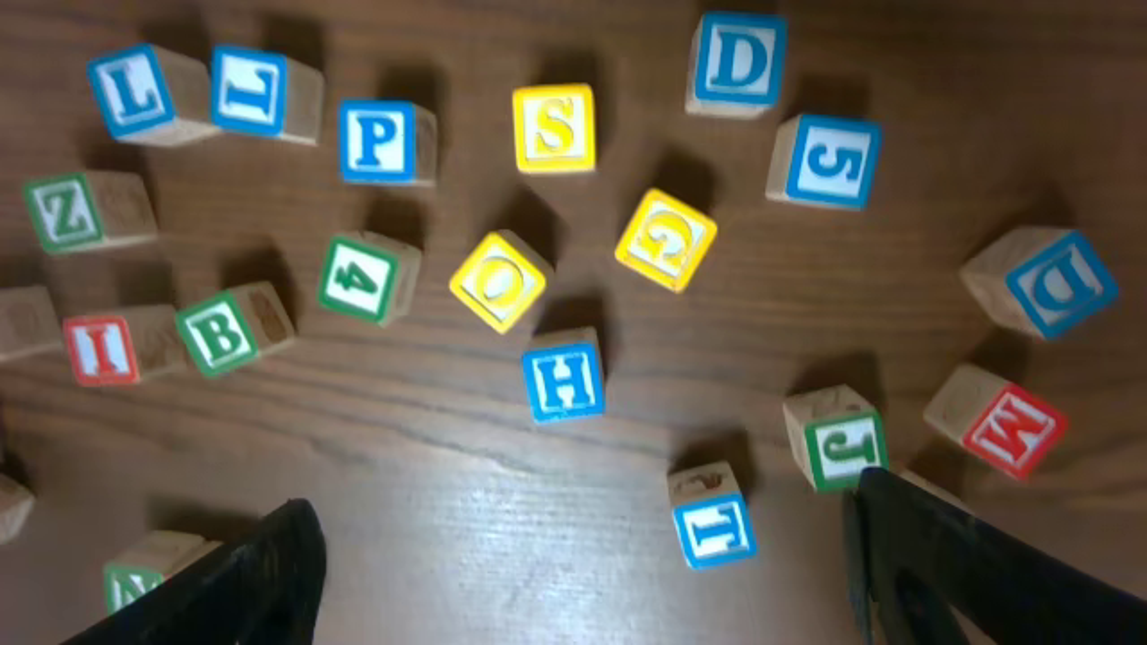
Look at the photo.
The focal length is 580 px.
### The location of the block at pixel (671, 233): how do I move the yellow cube at pixel (556, 140) there, using the camera's left/right, up/down and forward/back? I need it in centimeters.
right 4.4 cm, down 3.5 cm, forward 0.3 cm

### Does the block at pixel (671, 233) exceed the width that fits between gripper fingers opened to 4.6 cm? (yes/no)
no

### Quick check: is the yellow cube at pixel (556, 140) too wide for fingers that open to 1 cm? (yes/no)
yes

